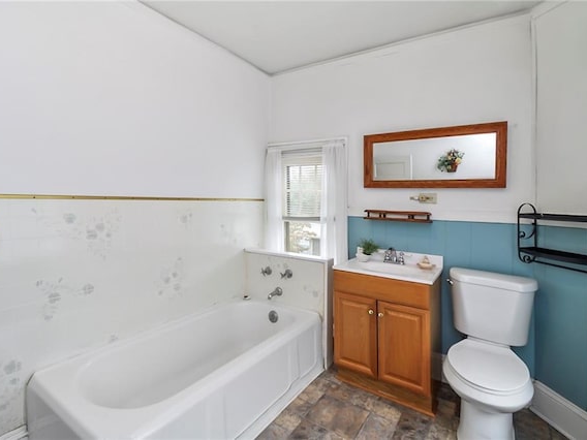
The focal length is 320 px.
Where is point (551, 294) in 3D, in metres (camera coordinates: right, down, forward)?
(1.62, 0.47, 2.09)

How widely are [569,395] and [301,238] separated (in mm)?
2176

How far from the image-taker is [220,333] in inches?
104

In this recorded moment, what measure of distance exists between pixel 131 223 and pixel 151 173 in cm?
37

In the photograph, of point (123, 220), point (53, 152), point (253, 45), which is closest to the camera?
point (53, 152)

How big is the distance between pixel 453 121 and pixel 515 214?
0.78 meters

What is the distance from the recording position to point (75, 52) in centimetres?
181

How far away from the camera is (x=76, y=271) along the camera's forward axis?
184 centimetres

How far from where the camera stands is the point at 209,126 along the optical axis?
2.65 metres

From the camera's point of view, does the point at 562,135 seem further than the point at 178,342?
No

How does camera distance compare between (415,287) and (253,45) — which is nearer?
(415,287)

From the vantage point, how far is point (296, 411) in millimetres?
2093

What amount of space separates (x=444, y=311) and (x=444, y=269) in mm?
320

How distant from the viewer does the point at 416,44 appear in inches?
100

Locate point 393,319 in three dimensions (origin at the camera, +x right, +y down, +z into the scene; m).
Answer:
(0.67, 0.67, 2.20)

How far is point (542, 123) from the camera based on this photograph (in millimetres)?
2055

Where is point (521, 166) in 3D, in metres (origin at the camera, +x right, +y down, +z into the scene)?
(1.52, -0.35, 2.21)

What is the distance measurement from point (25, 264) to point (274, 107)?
2.46m

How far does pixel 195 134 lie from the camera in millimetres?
2539

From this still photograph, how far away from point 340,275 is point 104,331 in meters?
1.61

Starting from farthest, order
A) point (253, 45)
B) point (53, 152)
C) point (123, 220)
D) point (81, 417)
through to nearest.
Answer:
point (253, 45) → point (123, 220) → point (53, 152) → point (81, 417)

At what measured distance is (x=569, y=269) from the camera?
195cm

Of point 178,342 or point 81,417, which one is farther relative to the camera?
point 178,342
